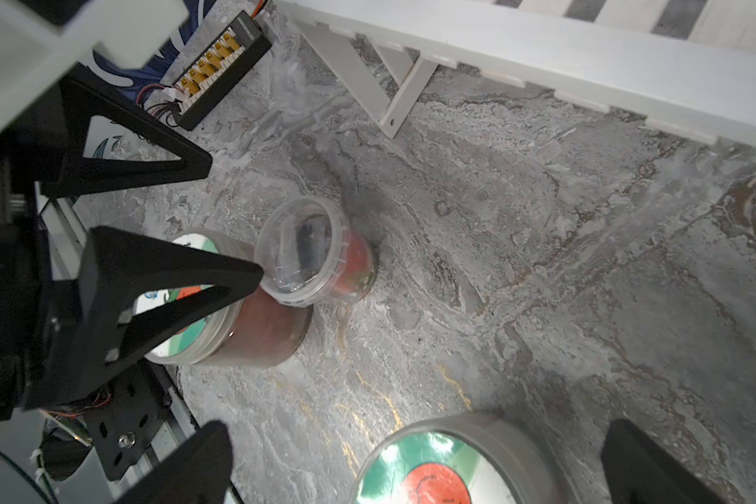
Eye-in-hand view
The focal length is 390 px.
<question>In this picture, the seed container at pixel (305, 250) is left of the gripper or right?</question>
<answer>Left.</answer>
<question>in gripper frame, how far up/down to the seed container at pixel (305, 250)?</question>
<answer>4.0 cm down.</answer>
